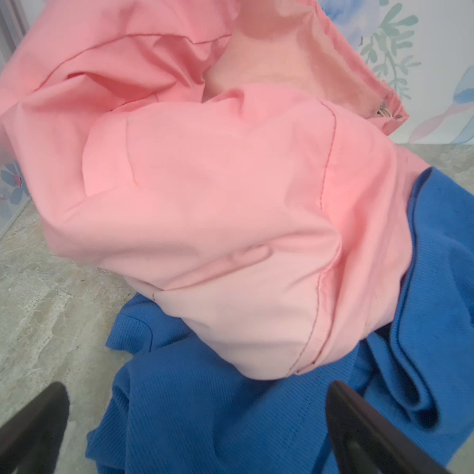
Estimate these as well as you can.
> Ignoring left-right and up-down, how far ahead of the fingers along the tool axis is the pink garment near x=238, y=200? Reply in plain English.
Still 2.9 inches.
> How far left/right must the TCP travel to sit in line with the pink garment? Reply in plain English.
That's 0.9 inches to the right.
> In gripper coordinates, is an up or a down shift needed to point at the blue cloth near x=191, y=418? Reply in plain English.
It's down.
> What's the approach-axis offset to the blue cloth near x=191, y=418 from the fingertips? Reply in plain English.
1.1 inches.
